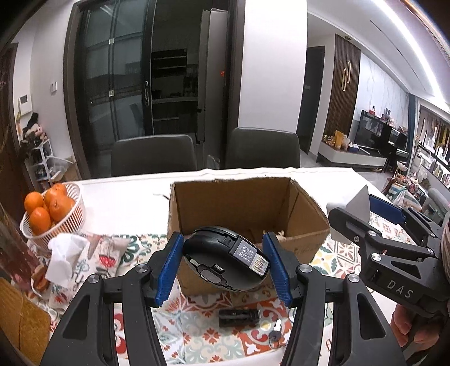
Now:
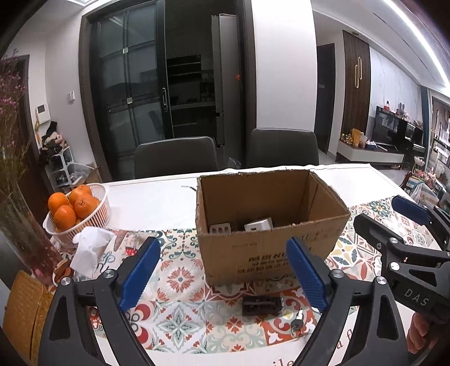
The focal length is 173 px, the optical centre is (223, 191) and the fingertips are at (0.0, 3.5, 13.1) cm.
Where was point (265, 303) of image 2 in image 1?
[241, 317]
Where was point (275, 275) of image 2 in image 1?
[252, 285]
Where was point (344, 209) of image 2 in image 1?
[325, 221]
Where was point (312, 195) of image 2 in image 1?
[292, 203]
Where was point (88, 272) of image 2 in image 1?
[63, 281]
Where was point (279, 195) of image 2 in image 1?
[257, 202]
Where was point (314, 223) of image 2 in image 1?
[293, 239]
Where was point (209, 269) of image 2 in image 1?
[184, 279]
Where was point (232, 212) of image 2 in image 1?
[207, 221]
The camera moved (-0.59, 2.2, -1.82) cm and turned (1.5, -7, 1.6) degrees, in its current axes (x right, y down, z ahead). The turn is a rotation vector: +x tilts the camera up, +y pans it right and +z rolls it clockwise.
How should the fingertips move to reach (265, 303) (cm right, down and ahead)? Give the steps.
Match in image 1: (241, 317)
Lens distortion: too large to triangulate
Estimated depth ≈ 21.2 cm
Right of the camera ≈ 6.3 cm
Down from the camera ≈ 16.6 cm
From the fingertips = (right, down, depth) - fingertips = (6.3, 16.6, 21.2) - (0.0, 3.5, 13.1) = (6.3, 13.1, 8.1) cm
Between the fingers? no
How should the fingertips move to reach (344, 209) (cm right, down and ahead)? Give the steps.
Match in image 1: (325, 221)
Lens distortion: too large to triangulate
Estimated depth ≈ 22.5 cm
Right of the camera ≈ 19.2 cm
Down from the camera ≈ 2.8 cm
From the fingertips = (right, down, depth) - fingertips = (19.2, 2.8, 22.5) - (0.0, 3.5, 13.1) = (19.2, -0.7, 9.4) cm
Between the fingers? no
